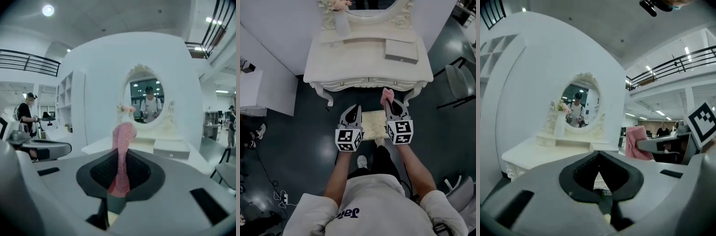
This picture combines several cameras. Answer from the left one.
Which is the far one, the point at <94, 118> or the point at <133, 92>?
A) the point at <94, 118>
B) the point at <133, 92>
A

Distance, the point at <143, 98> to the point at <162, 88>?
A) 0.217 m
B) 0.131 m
A

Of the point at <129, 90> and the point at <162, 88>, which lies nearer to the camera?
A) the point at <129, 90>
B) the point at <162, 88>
B

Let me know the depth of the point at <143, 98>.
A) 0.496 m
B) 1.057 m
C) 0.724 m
C

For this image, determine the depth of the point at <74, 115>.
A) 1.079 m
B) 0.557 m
A

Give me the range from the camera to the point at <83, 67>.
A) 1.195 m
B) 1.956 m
A

